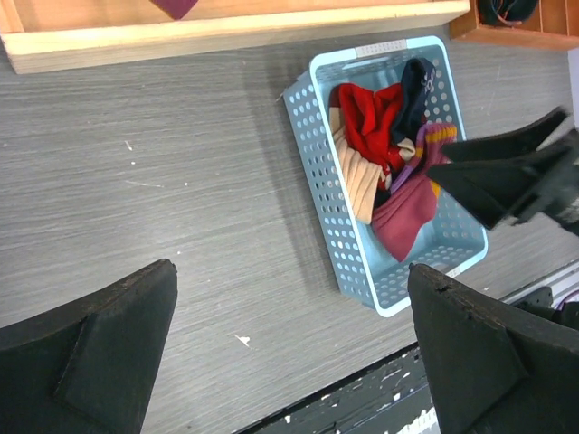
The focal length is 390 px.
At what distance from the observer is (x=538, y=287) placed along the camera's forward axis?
28.84 inches

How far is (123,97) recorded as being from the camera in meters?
0.390

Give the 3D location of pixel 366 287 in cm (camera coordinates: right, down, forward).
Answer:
(8.8, 8.1, 44.1)

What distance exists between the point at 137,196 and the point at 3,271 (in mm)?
130

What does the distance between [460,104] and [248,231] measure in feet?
1.362

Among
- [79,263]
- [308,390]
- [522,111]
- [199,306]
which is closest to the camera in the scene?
[79,263]

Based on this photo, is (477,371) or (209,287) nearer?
(477,371)

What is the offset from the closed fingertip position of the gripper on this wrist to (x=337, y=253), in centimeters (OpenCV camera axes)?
(5.8, 2.6, 32.6)

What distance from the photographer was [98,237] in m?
0.380

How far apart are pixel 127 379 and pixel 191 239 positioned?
1.056ft

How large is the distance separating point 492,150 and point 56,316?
414 millimetres

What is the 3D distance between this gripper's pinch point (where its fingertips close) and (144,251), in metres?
0.292

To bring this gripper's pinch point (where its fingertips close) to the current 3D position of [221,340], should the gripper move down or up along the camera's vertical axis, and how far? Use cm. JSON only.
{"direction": "down", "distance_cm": 12.0}

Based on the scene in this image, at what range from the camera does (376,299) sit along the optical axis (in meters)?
0.434

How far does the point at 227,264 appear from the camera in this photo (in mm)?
441

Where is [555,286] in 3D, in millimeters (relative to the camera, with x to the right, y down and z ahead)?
(527, 137, 758)

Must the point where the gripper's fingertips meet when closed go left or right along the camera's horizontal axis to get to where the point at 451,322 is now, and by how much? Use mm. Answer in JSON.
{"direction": "right", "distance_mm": 44}

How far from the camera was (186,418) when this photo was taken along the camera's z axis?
421 mm

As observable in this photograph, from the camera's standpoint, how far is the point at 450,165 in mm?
350

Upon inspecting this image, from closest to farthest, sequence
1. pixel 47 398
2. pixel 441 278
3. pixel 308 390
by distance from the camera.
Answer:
1. pixel 47 398
2. pixel 441 278
3. pixel 308 390

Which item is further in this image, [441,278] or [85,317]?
[441,278]

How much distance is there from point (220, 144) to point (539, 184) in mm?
312

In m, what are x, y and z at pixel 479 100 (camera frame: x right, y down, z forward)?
(0.317, -0.194, 0.645)

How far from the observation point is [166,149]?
409 millimetres

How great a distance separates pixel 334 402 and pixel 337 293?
0.473 feet

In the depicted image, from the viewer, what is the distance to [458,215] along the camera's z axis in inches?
21.29
